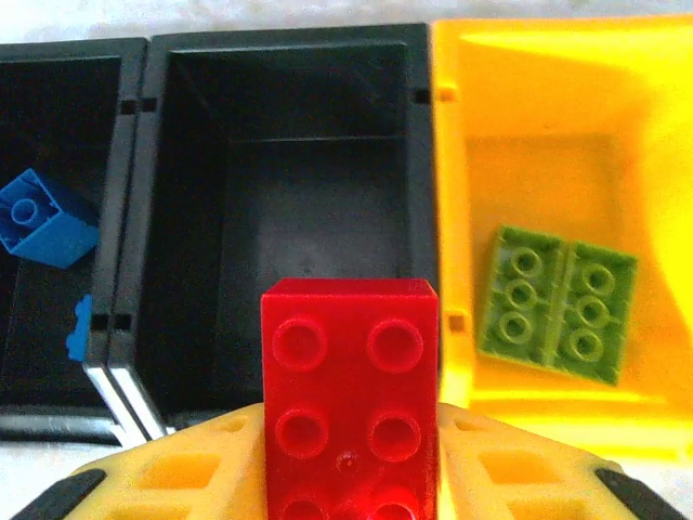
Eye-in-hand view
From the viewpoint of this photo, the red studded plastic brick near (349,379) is 0.075 m away.
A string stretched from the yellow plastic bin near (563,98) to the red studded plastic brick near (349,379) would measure 0.196 m.
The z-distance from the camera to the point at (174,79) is 0.184 m.
